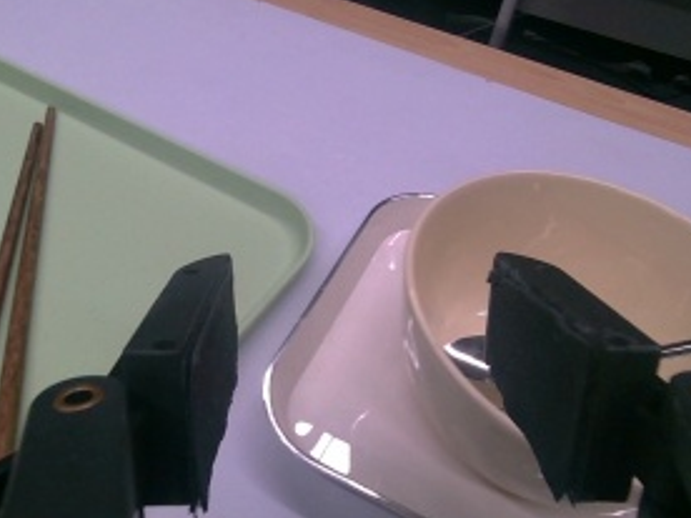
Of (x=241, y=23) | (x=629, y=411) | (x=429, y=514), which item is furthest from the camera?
(x=241, y=23)

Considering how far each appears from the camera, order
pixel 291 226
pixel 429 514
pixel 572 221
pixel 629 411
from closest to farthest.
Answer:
pixel 629 411 → pixel 429 514 → pixel 572 221 → pixel 291 226

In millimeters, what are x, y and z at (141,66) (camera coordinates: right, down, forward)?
(-137, -129, 356)

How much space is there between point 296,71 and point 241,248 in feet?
0.579

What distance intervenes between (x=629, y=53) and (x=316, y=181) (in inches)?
76.07

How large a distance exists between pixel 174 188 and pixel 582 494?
0.795 feet

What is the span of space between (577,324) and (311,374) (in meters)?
0.149

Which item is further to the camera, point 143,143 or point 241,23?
point 241,23

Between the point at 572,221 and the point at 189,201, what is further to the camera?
the point at 189,201

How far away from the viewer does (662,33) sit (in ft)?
4.817

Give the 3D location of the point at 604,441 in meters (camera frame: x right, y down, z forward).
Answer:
(0.034, 0.024, 0.073)

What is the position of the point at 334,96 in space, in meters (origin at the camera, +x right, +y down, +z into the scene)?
(-0.008, -0.107, 0.358)

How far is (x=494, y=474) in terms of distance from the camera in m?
0.170

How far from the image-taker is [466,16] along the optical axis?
1922mm

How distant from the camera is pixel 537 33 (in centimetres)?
189.9

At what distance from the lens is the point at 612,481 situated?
7.4 cm

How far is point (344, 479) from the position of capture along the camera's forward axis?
172 mm

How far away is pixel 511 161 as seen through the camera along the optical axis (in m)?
0.333

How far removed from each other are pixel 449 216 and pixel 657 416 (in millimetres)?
132

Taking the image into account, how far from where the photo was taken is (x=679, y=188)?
0.336m

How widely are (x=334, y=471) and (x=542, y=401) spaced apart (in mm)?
107

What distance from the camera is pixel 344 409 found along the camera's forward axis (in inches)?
8.09

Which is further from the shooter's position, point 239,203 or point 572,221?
point 239,203
